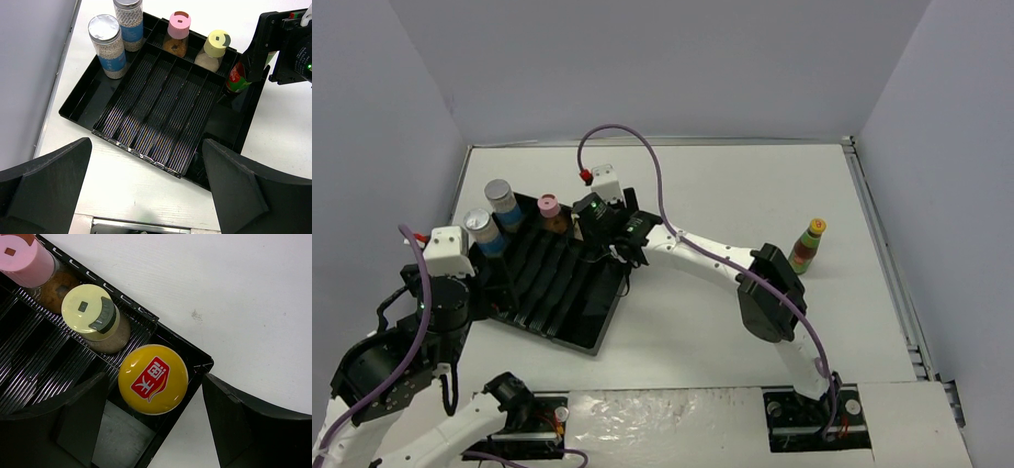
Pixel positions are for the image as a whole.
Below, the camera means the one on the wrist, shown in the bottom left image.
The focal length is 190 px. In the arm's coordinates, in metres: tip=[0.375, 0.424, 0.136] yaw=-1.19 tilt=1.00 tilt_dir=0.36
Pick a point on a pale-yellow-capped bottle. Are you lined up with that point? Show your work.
Pale-yellow-capped bottle: at (92, 312)
Spot straight below the gripper: (154, 377)
Gap right in the image ≈ -0.055 m
Gap up in the image ≈ 0.057 m
Image right, in the arm's axes = (cos(yaw), sin(yaw)) = (cos(-1.19), sin(-1.19)) = (0.372, -0.928)
Image up, in the arm's axes = (-sin(yaw), cos(yaw)) = (0.928, 0.372)
Move = gap right × image right + gap up × image up = -0.055 × (0.372, -0.928) + 0.057 × (0.928, 0.372) = (0.032, 0.072) m
Goal = tip + move = (0.375, 0.424) + (0.032, 0.072) = (0.407, 0.496) m
Distance to move = √(0.032² + 0.072²) = 0.079 m
Lined up (within 0.02 m)? 0.079 ≥ 0.02, so no
